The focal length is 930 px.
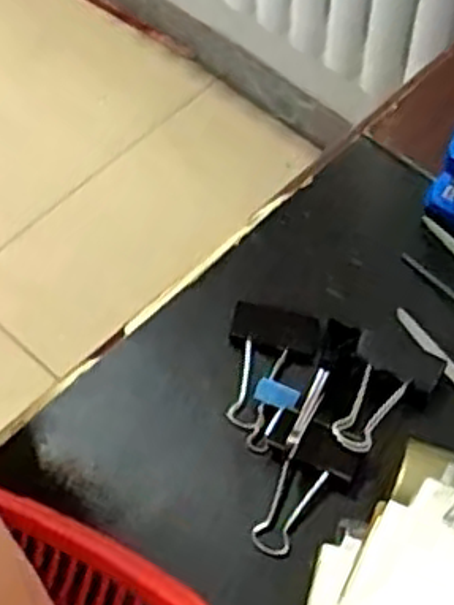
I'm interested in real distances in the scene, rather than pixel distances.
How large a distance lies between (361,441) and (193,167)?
3.442 ft

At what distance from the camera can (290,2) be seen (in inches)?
47.34

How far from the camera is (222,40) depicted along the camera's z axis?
1549 millimetres

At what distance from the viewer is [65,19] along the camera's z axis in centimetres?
174.0

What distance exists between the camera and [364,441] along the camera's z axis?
0.410m

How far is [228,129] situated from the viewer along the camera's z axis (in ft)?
4.962

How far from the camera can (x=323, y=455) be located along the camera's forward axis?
0.413 m

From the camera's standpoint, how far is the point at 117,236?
1.453 meters

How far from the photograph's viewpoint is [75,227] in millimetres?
1488

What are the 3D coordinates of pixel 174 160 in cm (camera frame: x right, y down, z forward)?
(-8.2, -21.8, 144.3)

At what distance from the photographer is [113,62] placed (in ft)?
5.487

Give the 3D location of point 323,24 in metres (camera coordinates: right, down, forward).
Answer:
(0.123, -0.359, 1.231)

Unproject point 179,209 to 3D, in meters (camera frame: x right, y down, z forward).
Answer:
(-0.074, -0.141, 1.424)

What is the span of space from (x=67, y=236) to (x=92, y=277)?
0.300 feet
